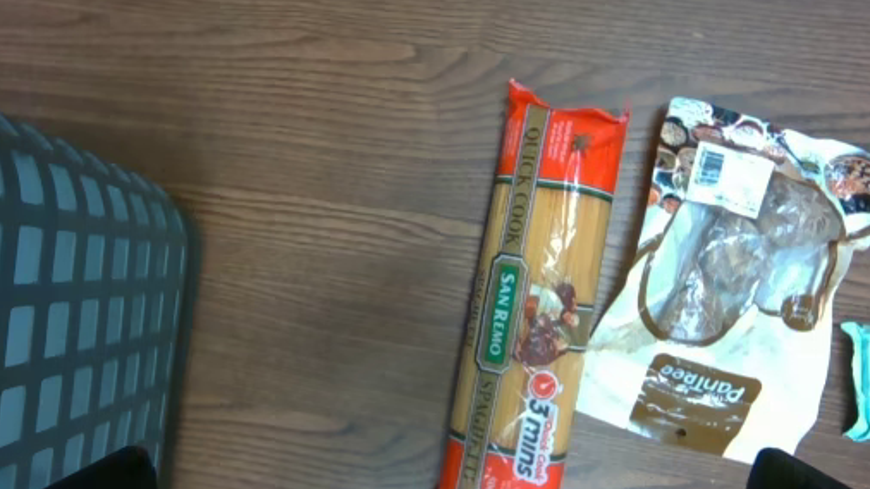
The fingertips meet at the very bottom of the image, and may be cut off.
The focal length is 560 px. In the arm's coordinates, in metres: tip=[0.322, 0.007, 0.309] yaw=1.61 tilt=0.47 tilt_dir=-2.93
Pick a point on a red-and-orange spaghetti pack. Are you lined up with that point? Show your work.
Red-and-orange spaghetti pack: pixel (526, 317)
Where the gripper would land: (477, 333)
Error right in the image: about 0.032 m
Error up in the image: about 0.012 m
Image right, in the arm's axes = (cos(yaw), sin(yaw)) = (cos(1.61), sin(1.61)) = (-0.039, 0.999)
Image up, in the arm's axes = (-sin(yaw), cos(yaw)) = (-0.999, -0.039)
Move = error right * image right + error up * image up = 0.032 * (-0.039, 0.999) + 0.012 * (-0.999, -0.039) = (-0.013, 0.032) m
Target = tip + move = (0.322, 0.007) + (-0.013, 0.032) = (0.309, 0.039) m
Distance to move = sqrt((-0.013)^2 + 0.032^2) = 0.035 m
Lined up (within 0.02 m)? 0.035 >= 0.02, so no
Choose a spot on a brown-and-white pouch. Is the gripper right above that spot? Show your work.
Brown-and-white pouch: pixel (733, 298)
Where the gripper would land: (477, 333)
Error right in the image: about 0.168 m
Error up in the image: about 0.025 m
Image right, in the arm's axes = (cos(yaw), sin(yaw)) = (cos(1.61), sin(1.61)) = (-0.039, 0.999)
Image up, in the arm's axes = (-sin(yaw), cos(yaw)) = (-0.999, -0.039)
Move = error right * image right + error up * image up = 0.168 * (-0.039, 0.999) + 0.025 * (-0.999, -0.039) = (-0.032, 0.167) m
Target = tip + move = (0.322, 0.007) + (-0.032, 0.167) = (0.290, 0.174) m
Distance to move = sqrt((-0.032)^2 + 0.167^2) = 0.170 m
Lined up (within 0.02 m)? 0.170 >= 0.02, so no
